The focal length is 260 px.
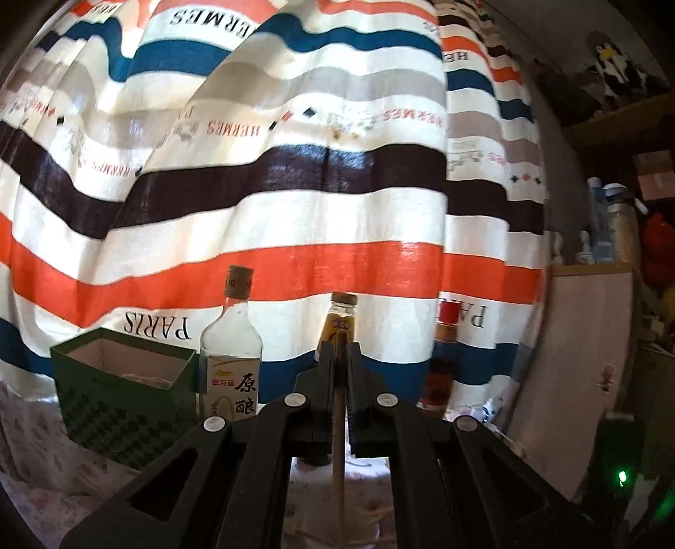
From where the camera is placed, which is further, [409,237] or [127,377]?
[409,237]

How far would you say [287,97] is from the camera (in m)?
0.296

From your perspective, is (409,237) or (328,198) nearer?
(409,237)

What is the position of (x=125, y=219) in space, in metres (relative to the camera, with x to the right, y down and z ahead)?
(-0.243, -0.073, 0.220)

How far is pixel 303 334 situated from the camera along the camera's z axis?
1.055ft

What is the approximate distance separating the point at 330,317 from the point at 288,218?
0.129 metres

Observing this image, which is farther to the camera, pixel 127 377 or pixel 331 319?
pixel 331 319

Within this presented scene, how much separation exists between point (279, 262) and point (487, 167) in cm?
36.4

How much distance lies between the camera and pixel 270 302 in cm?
29.9

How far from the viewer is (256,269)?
0.290 metres

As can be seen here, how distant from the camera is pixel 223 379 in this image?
241mm

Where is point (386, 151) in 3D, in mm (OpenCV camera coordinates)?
(65, -167, 299)

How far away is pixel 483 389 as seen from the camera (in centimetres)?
36.1

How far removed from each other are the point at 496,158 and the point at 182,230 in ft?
1.612

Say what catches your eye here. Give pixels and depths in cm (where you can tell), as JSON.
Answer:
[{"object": "green checked box", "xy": [122, 393]}, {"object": "striped cloth", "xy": [295, 190], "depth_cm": 29.2}]

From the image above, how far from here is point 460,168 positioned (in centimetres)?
37.8

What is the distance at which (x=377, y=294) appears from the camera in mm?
303

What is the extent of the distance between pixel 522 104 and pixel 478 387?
607 millimetres
